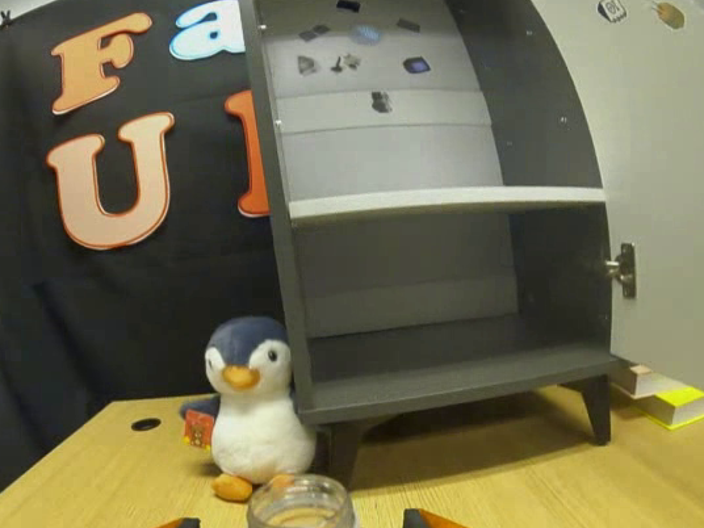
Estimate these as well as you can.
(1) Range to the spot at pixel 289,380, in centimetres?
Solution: 44.1 centimetres
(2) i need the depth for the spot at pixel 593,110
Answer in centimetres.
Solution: 39.1 centimetres
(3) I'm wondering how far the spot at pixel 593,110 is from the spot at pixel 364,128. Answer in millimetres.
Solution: 384 millimetres
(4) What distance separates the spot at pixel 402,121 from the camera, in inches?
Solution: 27.0 inches
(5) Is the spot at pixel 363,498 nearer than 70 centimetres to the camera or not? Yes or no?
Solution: yes
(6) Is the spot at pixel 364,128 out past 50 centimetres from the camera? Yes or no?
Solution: yes
